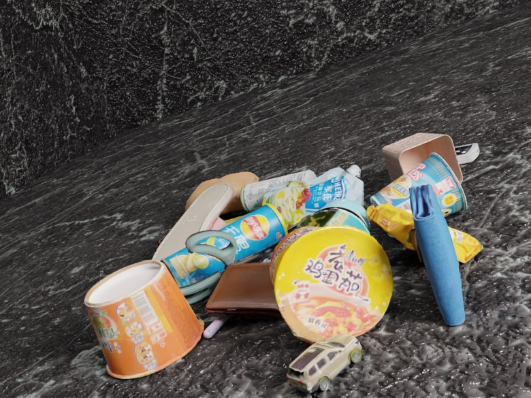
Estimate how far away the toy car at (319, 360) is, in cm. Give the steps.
Edge pixels: (296, 388), (354, 336)
Real size across the view ≈ 8.3 cm
Apparent size = √((354 − 296)² + (388 − 336)²) = 78 px
Focal length ≈ 620 px
Distance from the camera = focal length × real size ÷ apparent size = 620 × 8.3 ÷ 78 = 66.0 cm
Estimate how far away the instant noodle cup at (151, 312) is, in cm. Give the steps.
Edge pixels: (117, 270), (166, 367)
Real size across the view ≈ 15.1 cm
Apparent size = √((166 − 117)² + (367 − 270)²) = 109 px
Distance from the camera = focal length × real size ÷ apparent size = 620 × 15.1 ÷ 109 = 85.9 cm
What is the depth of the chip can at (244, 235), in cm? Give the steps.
Edge pixels: (170, 270), (281, 218)
Real size across the view ≈ 20.6 cm
Apparent size = √((281 − 170)² + (270 − 218)²) = 123 px
Distance from the camera = focal length × real size ÷ apparent size = 620 × 20.6 ÷ 123 = 103.8 cm
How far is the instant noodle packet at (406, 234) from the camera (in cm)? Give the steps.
Edge pixels: (367, 208), (479, 252)
Real size across the view ≈ 15.6 cm
Apparent size = √((479 − 367)² + (252 − 208)²) = 120 px
Distance from the camera = focal length × real size ÷ apparent size = 620 × 15.6 ÷ 120 = 80.6 cm
